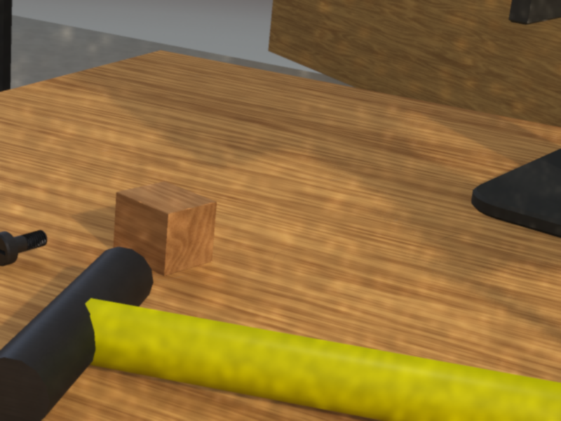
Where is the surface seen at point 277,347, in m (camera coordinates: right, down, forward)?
(-0.001, 0.049, 0.400)

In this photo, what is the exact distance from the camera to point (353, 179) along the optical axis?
68.4 centimetres

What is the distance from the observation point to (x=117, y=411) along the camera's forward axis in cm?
39.4

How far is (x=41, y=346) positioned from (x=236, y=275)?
0.156 m

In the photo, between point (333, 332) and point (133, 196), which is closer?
point (333, 332)

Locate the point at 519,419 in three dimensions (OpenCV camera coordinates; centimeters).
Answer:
(8.2, 7.2, 38.3)

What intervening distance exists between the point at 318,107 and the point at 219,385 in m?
0.472

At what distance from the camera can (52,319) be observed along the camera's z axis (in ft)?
1.305

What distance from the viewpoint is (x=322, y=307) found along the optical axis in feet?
1.628

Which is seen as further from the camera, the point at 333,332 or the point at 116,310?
the point at 333,332

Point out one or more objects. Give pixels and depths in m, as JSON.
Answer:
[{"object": "block", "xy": [165, 226], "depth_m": 0.505}]

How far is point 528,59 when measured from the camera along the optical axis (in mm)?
4211

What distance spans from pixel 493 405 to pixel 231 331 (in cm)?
9.6

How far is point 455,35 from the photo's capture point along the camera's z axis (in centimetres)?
454.9

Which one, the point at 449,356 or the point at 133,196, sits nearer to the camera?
the point at 449,356

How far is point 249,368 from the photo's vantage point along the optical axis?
1.308 feet

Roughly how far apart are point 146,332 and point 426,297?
16.2 centimetres

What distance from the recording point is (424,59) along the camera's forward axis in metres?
4.729
